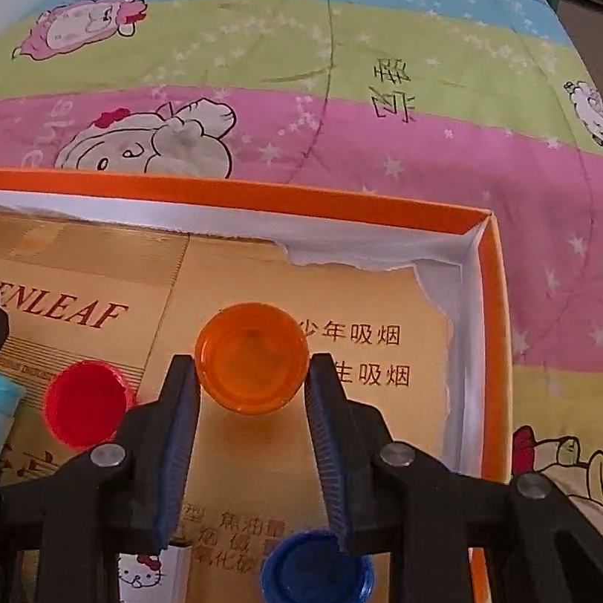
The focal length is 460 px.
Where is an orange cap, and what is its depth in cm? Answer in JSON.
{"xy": [252, 357], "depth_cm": 12.2}
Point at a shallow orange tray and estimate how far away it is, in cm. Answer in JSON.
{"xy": [186, 194], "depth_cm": 16.7}
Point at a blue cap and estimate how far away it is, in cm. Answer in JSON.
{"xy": [317, 575], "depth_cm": 10.3}
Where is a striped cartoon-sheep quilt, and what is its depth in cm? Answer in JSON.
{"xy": [334, 59], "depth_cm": 25.6}
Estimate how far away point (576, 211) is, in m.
0.18
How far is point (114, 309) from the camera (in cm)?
16.9
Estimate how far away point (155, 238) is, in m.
0.19
